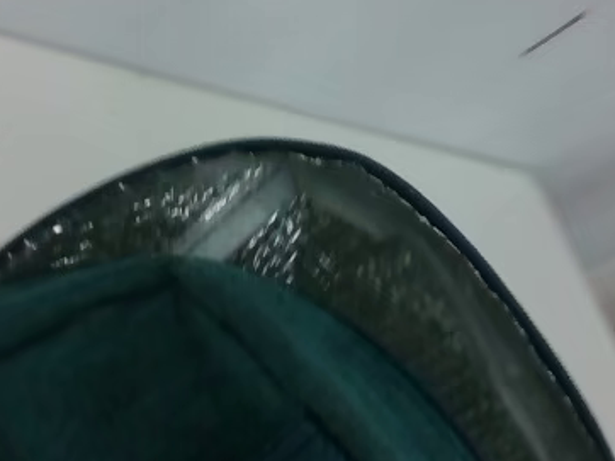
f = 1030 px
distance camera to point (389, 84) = 0.664 m
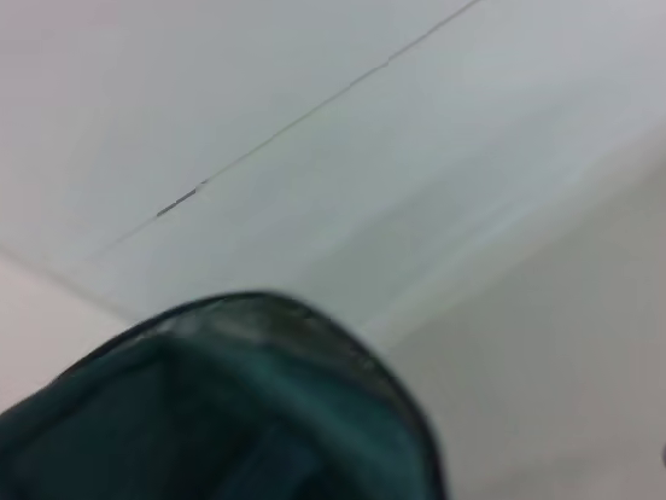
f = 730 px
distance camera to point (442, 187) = 0.978 m
